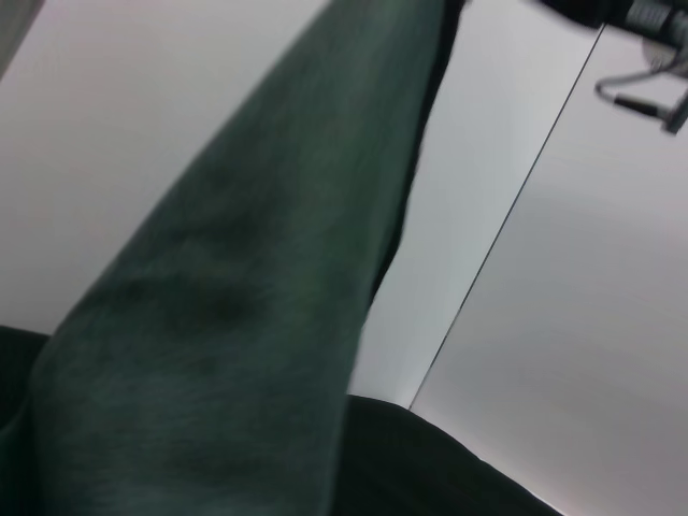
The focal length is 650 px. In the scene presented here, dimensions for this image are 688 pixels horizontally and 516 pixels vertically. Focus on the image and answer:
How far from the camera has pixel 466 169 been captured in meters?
0.792

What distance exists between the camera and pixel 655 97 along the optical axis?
839mm

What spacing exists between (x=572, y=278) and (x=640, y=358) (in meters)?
0.124

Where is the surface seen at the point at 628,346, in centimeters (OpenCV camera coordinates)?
(35.2, 10.3, 79.7)

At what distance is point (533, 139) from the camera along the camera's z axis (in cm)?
86.7

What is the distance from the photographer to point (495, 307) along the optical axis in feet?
2.900

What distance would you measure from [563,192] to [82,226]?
617 mm

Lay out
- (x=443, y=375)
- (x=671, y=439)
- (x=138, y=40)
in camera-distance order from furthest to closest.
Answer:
(x=443, y=375) → (x=671, y=439) → (x=138, y=40)

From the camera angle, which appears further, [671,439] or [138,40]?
[671,439]

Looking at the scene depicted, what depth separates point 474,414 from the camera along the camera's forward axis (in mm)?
870

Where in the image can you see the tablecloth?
(430,463)

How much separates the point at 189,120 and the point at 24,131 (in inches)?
4.83

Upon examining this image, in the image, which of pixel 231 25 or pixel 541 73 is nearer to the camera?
pixel 231 25

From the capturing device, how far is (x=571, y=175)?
2.842ft

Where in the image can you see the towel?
[248, 291]

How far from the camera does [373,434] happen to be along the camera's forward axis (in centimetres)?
71.3

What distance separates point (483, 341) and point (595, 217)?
0.215 metres

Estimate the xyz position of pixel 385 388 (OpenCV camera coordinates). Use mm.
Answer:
(64, 168, 862)

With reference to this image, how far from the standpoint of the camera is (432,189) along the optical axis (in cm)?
76.5
